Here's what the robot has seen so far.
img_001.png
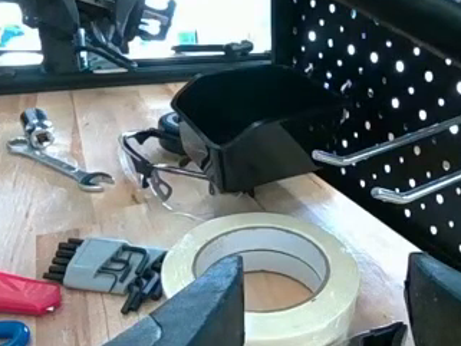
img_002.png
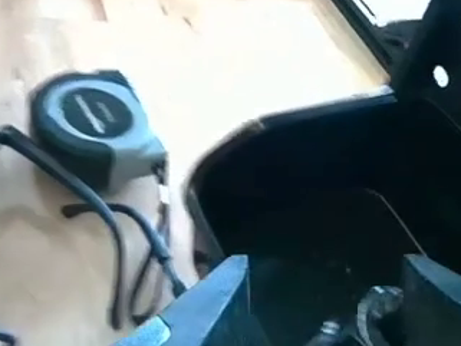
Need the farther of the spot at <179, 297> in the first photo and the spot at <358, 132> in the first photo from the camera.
the spot at <358, 132> in the first photo
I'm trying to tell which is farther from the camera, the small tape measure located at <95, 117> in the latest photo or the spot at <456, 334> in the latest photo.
the small tape measure located at <95, 117> in the latest photo
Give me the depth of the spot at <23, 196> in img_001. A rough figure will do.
0.42 m
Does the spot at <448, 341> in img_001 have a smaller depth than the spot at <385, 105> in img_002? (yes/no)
yes
